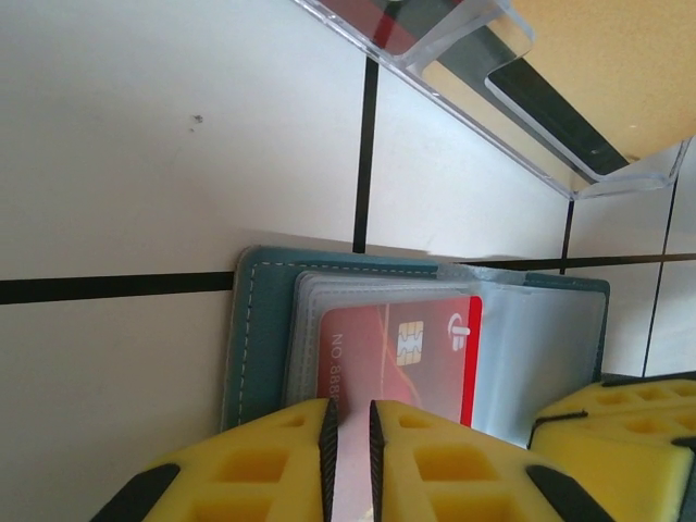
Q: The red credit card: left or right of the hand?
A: right
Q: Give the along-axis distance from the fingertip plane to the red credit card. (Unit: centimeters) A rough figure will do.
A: about 2 cm
